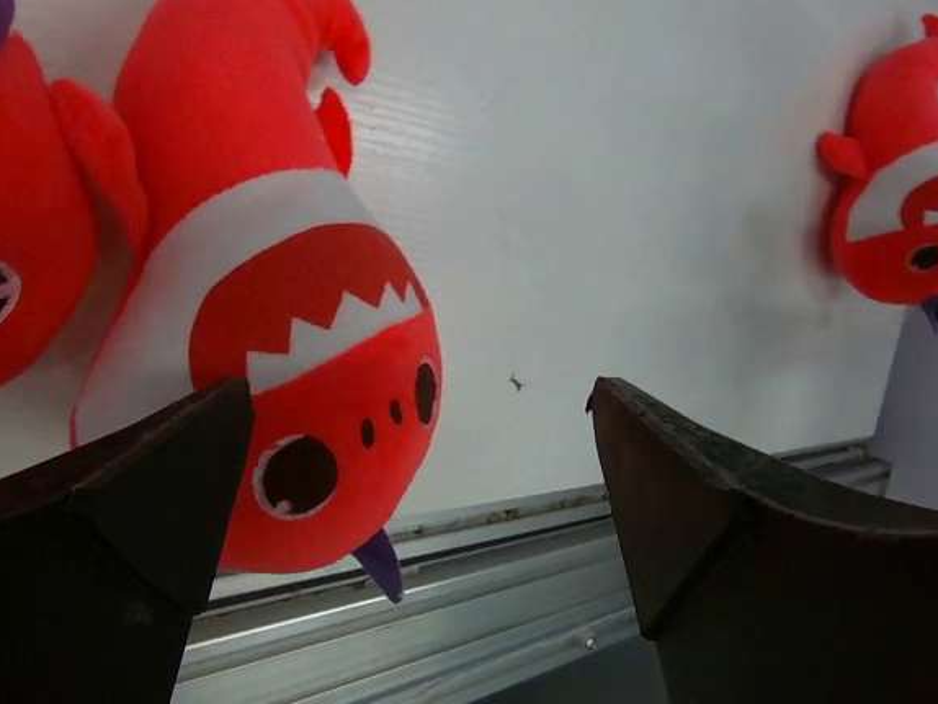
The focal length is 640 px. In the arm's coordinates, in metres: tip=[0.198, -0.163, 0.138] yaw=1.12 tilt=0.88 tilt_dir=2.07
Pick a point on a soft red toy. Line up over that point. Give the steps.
Soft red toy: at (272, 280)
Where the gripper would land: (365, 365)
Error right in the picture ≈ -0.020 m
Error up in the picture ≈ 0.024 m
Picture right, in the arm's axes = (cos(yaw), sin(yaw)) = (cos(1.12), sin(1.12)) = (0.436, 0.900)
Picture up, in the arm's axes = (-sin(yaw), cos(yaw)) = (-0.900, 0.436)
Move = error right × picture right + error up × picture up = -0.020 × (0.436, 0.900) + 0.024 × (-0.900, 0.436) = (-0.030, -0.008) m
Goal = tip + move = (0.198, -0.163) + (-0.030, -0.008) = (0.168, -0.171) m
Distance to move = √((-0.030)² + (-0.008)²) = 0.031 m
Lined up before moving (within 0.02 m)? 0.031 ≥ 0.02, so no
